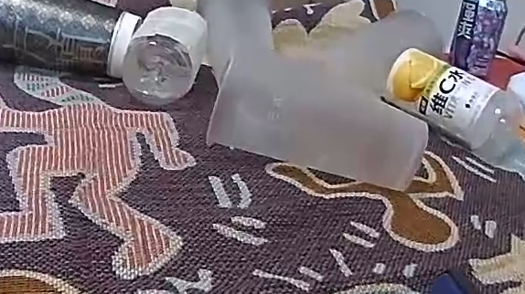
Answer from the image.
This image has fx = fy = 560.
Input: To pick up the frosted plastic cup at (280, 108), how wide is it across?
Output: ~7.0 cm
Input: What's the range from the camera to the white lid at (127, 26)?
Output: ~49.6 cm
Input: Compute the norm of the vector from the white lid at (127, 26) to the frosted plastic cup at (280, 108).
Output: ~17.7 cm
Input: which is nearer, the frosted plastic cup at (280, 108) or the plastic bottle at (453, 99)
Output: The frosted plastic cup
